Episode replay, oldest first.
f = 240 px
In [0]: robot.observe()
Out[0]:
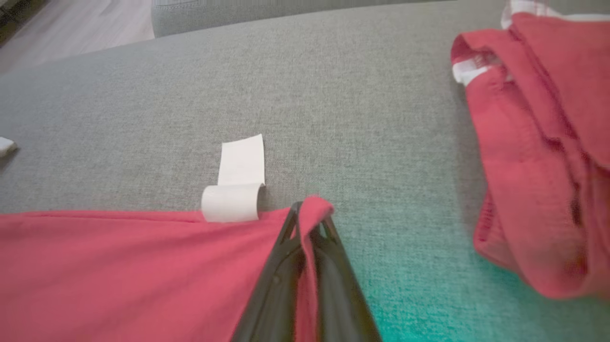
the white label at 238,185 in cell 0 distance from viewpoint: 117 mm
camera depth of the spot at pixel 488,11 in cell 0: 185 mm
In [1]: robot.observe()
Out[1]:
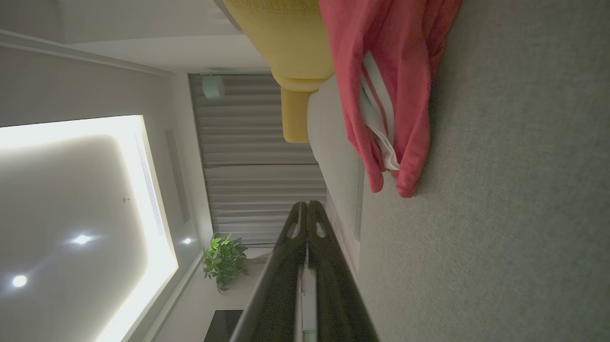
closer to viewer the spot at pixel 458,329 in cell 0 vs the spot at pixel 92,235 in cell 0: the spot at pixel 458,329 in cell 0
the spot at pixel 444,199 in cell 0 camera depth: 109 mm
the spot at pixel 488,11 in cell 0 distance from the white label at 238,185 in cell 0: 246 mm
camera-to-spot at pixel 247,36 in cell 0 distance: 213 mm
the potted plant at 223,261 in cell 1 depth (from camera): 3598 mm
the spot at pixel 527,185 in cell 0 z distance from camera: 75 mm
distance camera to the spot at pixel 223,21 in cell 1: 1586 mm
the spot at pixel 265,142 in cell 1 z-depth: 3875 mm
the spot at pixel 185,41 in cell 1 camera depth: 1786 mm
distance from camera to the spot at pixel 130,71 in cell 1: 2612 mm
